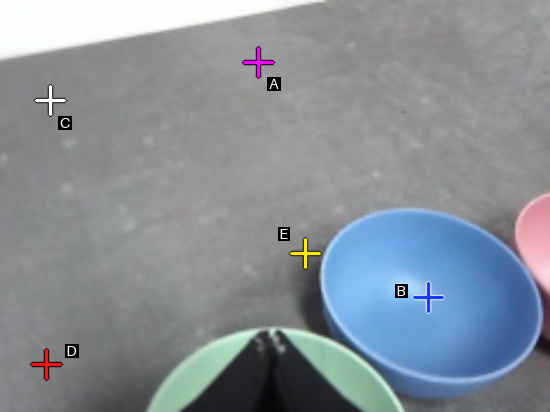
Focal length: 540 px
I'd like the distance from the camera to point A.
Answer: The distance between the lens and point A is 73.5 cm.
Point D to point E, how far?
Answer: The vector from point D to point E has a length of 23.1 cm.
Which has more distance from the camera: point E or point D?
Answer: Between point D and point E, the one lying at greater depth is point E.
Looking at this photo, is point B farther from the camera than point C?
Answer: no
